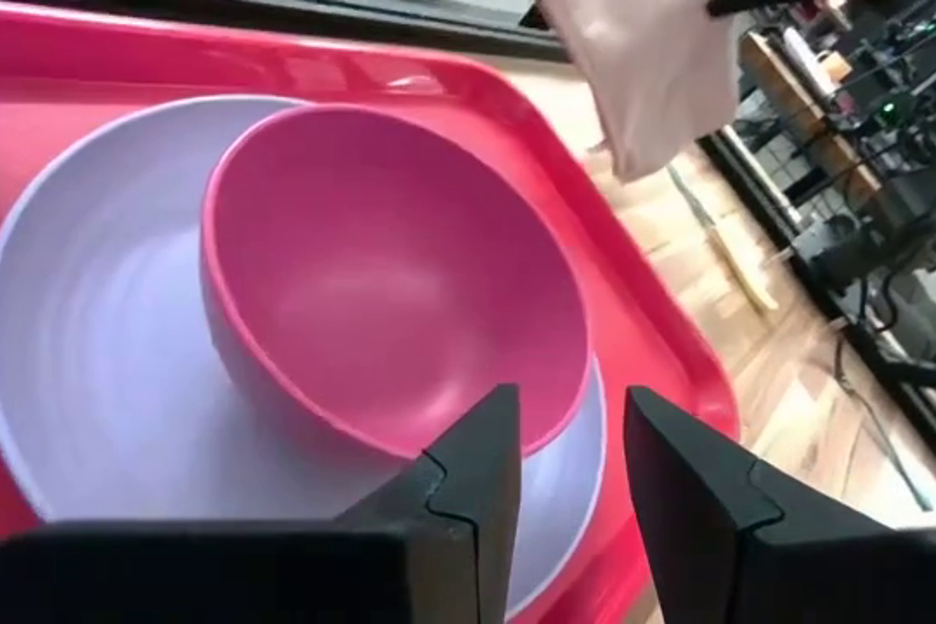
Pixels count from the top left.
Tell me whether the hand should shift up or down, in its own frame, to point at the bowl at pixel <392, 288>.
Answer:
down
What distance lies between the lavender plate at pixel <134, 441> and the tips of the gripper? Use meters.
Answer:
0.165m
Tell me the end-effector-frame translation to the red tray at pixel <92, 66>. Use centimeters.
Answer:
left 20.7cm, up 7.6cm, forward 17.6cm
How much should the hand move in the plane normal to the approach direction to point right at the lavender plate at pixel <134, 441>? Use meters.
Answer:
left 0.144m, down 0.048m
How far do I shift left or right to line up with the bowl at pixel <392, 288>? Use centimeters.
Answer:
left 7.3cm
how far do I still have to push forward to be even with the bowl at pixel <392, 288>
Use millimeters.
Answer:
149mm
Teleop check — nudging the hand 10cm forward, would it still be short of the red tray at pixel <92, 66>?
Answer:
yes
